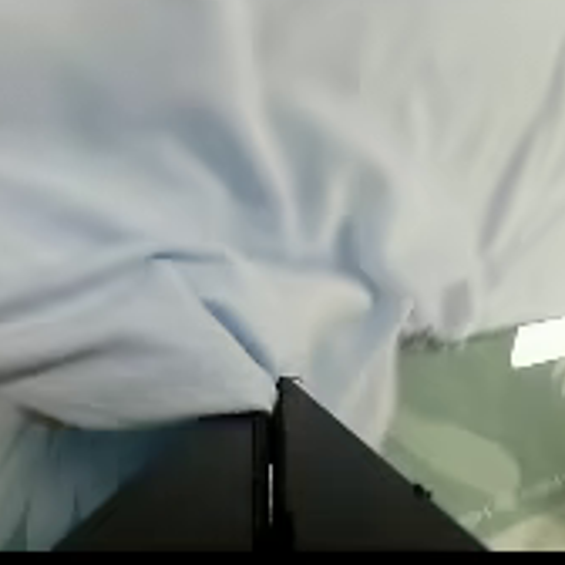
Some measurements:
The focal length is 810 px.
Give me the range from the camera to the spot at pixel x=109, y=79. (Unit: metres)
0.187 m
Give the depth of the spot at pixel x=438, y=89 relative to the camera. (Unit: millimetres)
265 mm
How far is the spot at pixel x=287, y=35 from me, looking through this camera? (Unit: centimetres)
21.7 cm
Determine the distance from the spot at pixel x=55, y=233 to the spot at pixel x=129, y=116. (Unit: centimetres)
3.3 cm
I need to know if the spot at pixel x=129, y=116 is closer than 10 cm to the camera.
No
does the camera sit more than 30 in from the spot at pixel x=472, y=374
No
